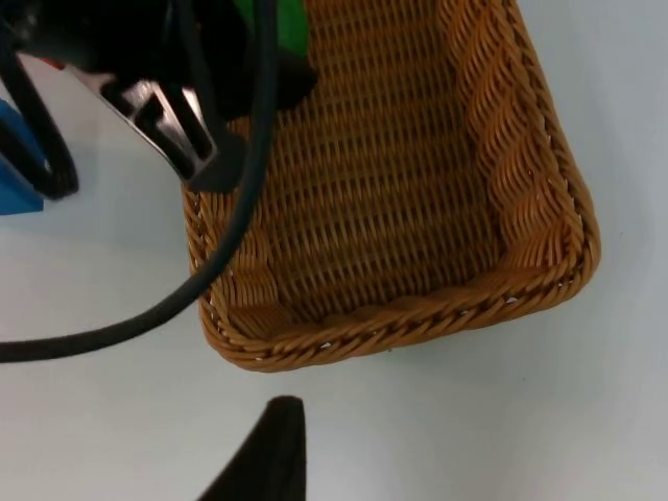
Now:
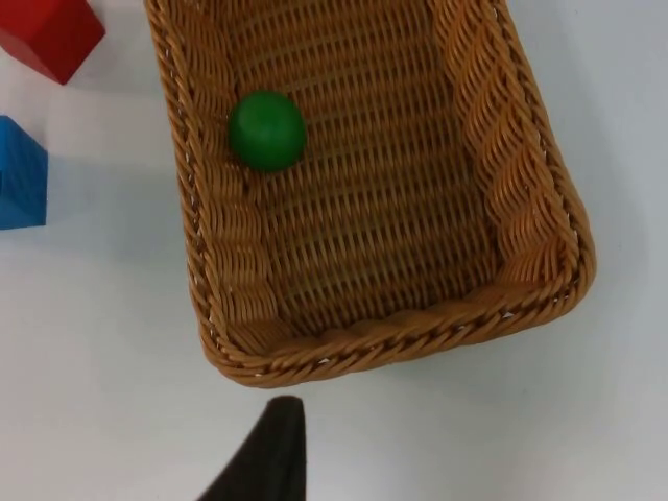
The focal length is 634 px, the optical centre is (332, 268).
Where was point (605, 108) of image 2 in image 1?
[609, 94]
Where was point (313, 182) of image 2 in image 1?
[314, 166]
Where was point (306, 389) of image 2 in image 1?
[308, 374]
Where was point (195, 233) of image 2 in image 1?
[196, 215]
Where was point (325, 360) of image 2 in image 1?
[327, 344]
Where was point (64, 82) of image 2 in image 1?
[62, 67]
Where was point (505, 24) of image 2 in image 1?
[510, 8]
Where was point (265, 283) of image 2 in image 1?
[266, 268]
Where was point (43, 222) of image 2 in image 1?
[41, 208]
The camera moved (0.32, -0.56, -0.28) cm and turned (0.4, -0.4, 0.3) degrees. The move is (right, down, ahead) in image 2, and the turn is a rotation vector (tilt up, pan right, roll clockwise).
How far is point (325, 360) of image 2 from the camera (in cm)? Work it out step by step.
Match in image 1: (327, 344)
Lens distortion: small
Corrected for the turn = (327, 344) rotated by (-0.4, 0.4, -0.3) degrees = (332, 349)
Parallax in y = 349 - 360 = -11 px
Pixels from centre = 349 - 268 = 81 px
Depth = (focal length · move down - pixels from centre · move ahead) / parallax = (634 · (-0.56) - 81 · (-0.28)) / (-11) = (-355.04 - (-22.68)) / (-11) = -332.36 / (-11) = 30.2 cm
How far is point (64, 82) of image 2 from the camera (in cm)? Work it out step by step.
Match in image 1: (62, 67)
Lens distortion: small
Corrected for the turn = (62, 67) rotated by (-0.4, 0.4, -0.3) degrees = (67, 74)
Parallax in y = 74 - 82 = -8 px, too small to triangulate
Depth ≈ 41.4 cm
